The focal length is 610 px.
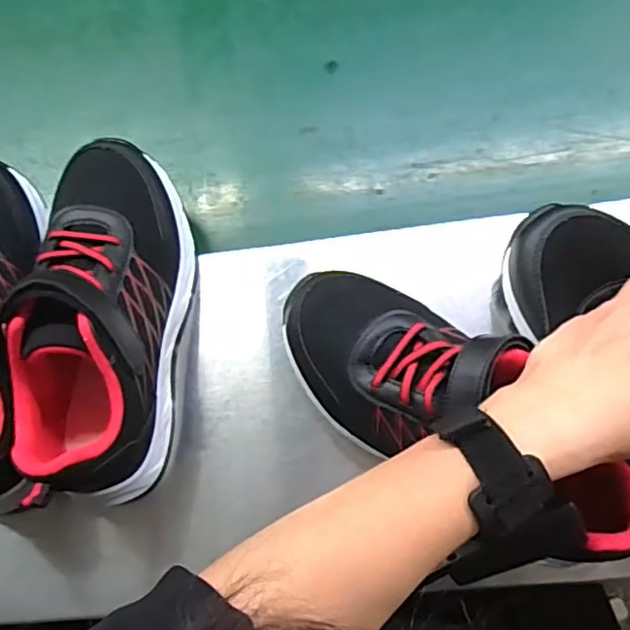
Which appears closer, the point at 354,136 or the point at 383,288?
the point at 383,288

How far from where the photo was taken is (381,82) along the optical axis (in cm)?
48.7

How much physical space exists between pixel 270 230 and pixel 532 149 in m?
0.199

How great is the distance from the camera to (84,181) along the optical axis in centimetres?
41.1

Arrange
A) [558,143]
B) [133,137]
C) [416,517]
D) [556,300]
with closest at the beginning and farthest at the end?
[416,517] < [556,300] < [558,143] < [133,137]

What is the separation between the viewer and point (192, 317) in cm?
44.6

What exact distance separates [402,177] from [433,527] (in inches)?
11.28

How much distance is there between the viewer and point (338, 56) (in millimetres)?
494

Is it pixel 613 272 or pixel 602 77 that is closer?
pixel 613 272

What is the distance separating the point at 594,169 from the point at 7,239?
1.338 ft

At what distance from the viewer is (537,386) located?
28.7 cm

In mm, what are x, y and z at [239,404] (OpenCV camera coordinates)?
(-52, 63, 414)

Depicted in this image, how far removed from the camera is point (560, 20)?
480 millimetres

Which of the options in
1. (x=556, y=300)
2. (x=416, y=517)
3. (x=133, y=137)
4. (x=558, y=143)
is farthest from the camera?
(x=133, y=137)

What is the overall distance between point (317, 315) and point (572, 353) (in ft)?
0.475

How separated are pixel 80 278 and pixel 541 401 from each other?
0.863ft

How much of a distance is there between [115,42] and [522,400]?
436mm

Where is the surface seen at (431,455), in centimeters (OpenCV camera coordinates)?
(5.3, 6.4, 26.8)

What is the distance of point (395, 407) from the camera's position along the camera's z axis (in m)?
0.340

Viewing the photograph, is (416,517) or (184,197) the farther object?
(184,197)

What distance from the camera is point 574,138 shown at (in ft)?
1.492

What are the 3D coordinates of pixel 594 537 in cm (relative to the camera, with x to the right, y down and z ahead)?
(14.0, 11.2, 29.3)

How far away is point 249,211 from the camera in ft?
1.545
